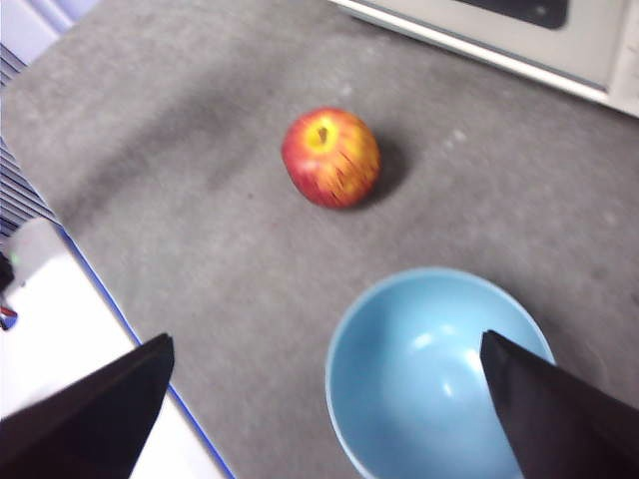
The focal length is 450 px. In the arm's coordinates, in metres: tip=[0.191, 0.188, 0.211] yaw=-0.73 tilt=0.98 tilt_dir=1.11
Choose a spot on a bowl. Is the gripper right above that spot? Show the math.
Bowl: at (411, 409)
Where the gripper would land: (437, 443)
Offset right in the picture ~ -0.014 m
Offset up in the picture ~ 0.020 m
Picture right, in the arm's axes = (cos(yaw), sin(yaw)) = (cos(-0.73), sin(-0.73)) = (0.745, -0.667)
Picture up, in the arm's axes = (-sin(yaw), cos(yaw)) = (0.667, 0.745)
Move = offset right * picture right + offset up * picture up = -0.014 * (0.745, -0.667) + 0.020 * (0.667, 0.745) = (0.003, 0.024) m
New position = tip + move = (0.191, 0.188) + (0.003, 0.024) = (0.194, 0.212) m
Length of the move = sqrt(0.003**2 + 0.024**2) = 0.024 m
Lined up (within 0.02 m)? 0.024 >= 0.02, so no
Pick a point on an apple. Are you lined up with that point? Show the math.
Apple: at (329, 147)
Where the gripper would land: (437, 443)
Offset right in the picture ~ -0.043 m
Offset up in the picture ~ 0.189 m
Picture right, in the arm's axes = (cos(yaw), sin(yaw)) = (cos(-0.73), sin(-0.73)) = (0.745, -0.667)
Picture up, in the arm's axes = (-sin(yaw), cos(yaw)) = (0.667, 0.745)
Move = offset right * picture right + offset up * picture up = -0.043 * (0.745, -0.667) + 0.189 * (0.667, 0.745) = (0.094, 0.169) m
New position = tip + move = (0.191, 0.188) + (0.094, 0.169) = (0.285, 0.357) m
Length of the move = sqrt(0.094**2 + 0.169**2) = 0.193 m
Lined up (within 0.02 m)? 0.193 >= 0.02, so no
